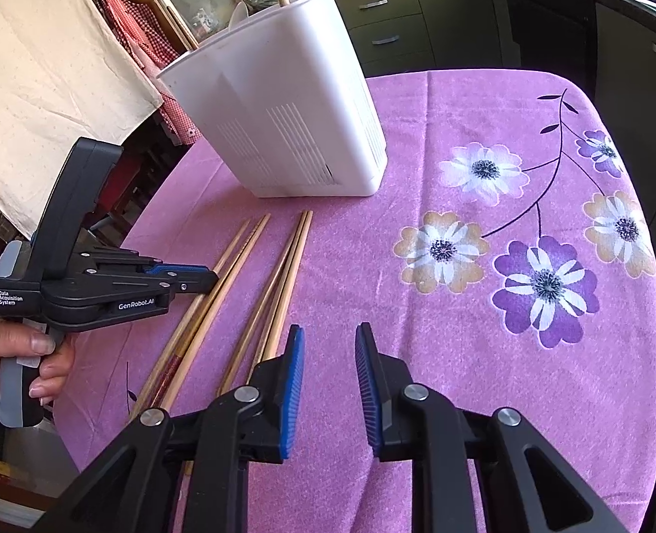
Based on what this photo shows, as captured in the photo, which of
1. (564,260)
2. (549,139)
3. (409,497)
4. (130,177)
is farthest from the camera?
(130,177)

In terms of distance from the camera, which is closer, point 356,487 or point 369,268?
point 356,487

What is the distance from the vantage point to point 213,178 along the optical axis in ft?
1.20

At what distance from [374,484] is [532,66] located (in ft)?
4.91

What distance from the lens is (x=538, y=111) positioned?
0.22 m

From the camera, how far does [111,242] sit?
1.76 m

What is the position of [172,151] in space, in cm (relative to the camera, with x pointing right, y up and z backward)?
(-114.3, 83.9, -194.6)

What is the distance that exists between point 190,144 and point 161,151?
107.5cm

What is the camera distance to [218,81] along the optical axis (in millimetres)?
170

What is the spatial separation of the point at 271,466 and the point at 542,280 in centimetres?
19.5

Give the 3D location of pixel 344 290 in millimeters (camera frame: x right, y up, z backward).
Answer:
(11, -16, -202)

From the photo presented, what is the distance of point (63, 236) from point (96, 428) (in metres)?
0.23

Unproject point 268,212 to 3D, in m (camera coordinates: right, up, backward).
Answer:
(-0.055, 0.049, -0.278)

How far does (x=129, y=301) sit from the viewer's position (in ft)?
0.49

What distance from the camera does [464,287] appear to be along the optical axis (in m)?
0.17

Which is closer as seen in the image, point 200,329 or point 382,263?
point 382,263

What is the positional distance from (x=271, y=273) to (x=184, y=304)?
0.304 ft

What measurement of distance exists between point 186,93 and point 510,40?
1621mm

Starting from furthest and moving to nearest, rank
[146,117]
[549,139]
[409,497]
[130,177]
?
[130,177] → [146,117] → [549,139] → [409,497]

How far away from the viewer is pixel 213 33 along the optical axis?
1.00m

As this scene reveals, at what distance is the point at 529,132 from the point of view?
0.21 meters

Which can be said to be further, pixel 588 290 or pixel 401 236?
pixel 401 236

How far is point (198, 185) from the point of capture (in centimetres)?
37.4
